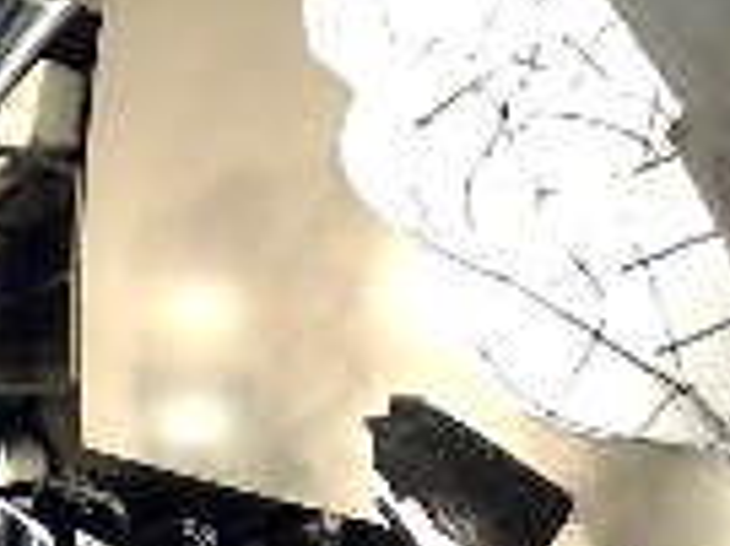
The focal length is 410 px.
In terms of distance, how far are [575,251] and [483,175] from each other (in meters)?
0.071

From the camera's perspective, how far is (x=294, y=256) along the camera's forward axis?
1.235ft

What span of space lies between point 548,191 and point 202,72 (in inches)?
16.20

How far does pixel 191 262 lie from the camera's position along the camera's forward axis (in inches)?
16.84

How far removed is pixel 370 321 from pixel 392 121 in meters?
0.150

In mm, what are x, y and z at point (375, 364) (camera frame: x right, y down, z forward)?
(10, 71, 326)

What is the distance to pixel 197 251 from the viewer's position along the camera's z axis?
427 millimetres

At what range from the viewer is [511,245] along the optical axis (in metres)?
0.258

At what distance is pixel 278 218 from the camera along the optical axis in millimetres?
392

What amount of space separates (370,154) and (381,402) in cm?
18.5

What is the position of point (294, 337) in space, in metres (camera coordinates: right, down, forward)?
(-0.060, 0.056, 0.359)

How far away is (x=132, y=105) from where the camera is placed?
534mm

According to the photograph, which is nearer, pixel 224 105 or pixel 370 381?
pixel 370 381

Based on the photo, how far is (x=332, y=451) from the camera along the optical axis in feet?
1.054

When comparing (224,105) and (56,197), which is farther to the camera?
(56,197)

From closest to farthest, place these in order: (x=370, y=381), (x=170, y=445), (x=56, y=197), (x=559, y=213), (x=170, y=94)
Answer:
(x=559, y=213) → (x=370, y=381) → (x=170, y=445) → (x=170, y=94) → (x=56, y=197)

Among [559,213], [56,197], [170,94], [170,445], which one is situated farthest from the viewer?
[56,197]

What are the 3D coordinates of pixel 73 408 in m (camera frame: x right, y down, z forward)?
(-1.310, 0.562, 1.473)

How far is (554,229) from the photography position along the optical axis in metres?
0.257

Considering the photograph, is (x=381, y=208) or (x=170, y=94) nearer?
(x=381, y=208)

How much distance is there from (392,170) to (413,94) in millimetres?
63

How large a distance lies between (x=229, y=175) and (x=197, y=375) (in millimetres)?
216

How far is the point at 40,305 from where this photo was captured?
1714mm
